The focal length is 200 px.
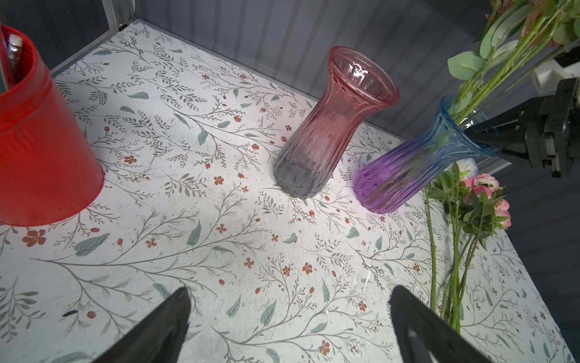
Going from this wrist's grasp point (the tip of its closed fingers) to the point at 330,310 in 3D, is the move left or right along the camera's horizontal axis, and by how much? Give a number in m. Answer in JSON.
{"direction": "right", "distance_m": 0.061}

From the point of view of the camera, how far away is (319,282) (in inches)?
12.49

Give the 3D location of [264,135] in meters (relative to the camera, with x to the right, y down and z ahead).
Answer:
(-0.055, -0.092, 0.436)

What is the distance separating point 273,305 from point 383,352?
0.18 metres

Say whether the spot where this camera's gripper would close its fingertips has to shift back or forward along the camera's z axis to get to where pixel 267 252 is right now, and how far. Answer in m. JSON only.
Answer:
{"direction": "forward", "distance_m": 0.217}

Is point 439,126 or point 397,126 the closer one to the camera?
point 439,126

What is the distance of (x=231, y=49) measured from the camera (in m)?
0.55

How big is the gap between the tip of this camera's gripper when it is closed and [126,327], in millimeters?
230

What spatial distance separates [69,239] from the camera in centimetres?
23.3

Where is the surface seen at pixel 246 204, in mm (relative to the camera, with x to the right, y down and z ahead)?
(-72, 35, 339)

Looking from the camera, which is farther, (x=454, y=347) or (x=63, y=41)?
(x=63, y=41)

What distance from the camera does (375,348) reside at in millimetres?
298

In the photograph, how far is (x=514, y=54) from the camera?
247mm

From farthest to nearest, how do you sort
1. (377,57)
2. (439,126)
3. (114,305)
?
1. (377,57)
2. (439,126)
3. (114,305)

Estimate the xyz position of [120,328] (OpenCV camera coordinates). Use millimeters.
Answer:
(-178, 144, 213)

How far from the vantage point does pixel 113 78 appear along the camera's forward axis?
0.36 meters

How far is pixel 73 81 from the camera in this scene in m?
0.33

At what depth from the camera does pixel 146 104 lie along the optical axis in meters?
0.36

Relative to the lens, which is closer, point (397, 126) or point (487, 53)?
point (487, 53)

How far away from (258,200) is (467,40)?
0.60 metres

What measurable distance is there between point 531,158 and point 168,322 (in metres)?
0.38

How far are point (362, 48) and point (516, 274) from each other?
0.67 metres

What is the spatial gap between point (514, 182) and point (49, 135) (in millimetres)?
1085

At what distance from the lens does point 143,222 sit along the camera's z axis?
10.61 inches

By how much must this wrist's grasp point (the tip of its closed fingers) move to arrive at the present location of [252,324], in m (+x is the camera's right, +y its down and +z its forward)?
(-0.047, 0.118, 0.164)

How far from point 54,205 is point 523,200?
1.09 m

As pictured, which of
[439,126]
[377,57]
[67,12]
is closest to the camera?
[439,126]
